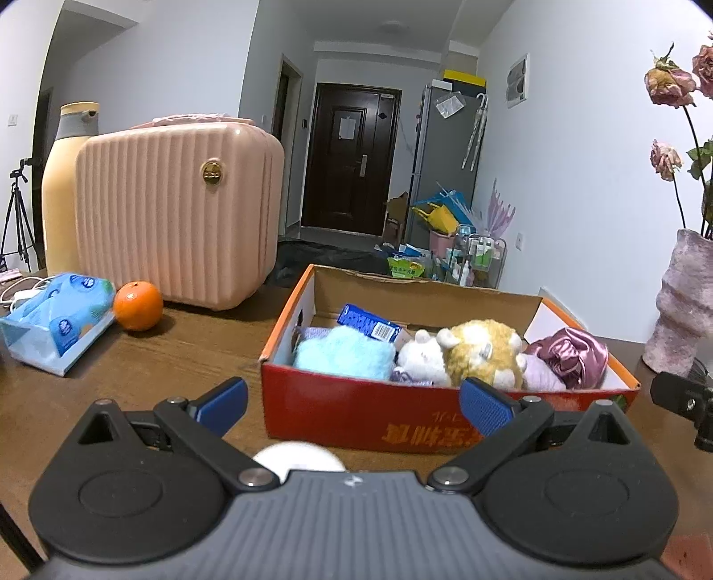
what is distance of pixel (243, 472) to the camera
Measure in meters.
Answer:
0.06 metres
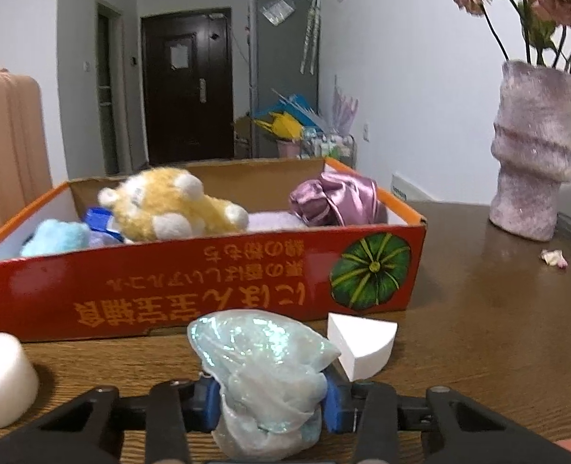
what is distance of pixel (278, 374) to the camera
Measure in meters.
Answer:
0.10 metres
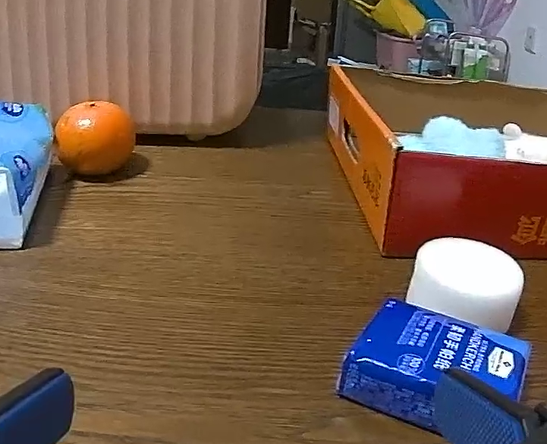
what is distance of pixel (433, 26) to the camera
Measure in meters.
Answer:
2.22 metres
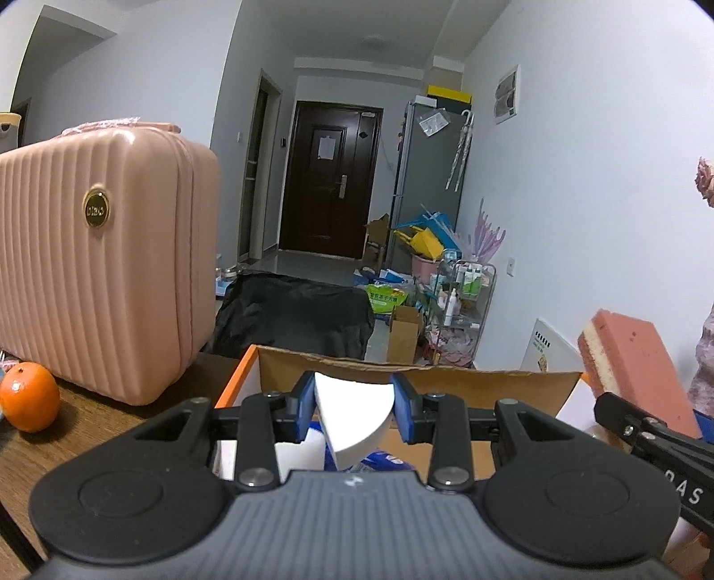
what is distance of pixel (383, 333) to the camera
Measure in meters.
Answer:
2.23 metres
